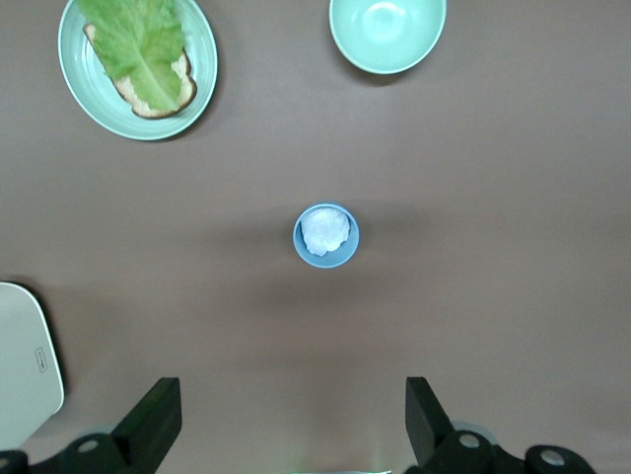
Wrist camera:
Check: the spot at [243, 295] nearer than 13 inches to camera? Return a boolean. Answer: False
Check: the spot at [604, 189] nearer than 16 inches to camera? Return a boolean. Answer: False
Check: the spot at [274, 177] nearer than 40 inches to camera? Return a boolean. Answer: True
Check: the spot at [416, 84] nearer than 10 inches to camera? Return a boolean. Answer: False
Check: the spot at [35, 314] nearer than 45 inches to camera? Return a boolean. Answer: True
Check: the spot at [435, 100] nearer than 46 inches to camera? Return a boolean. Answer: True
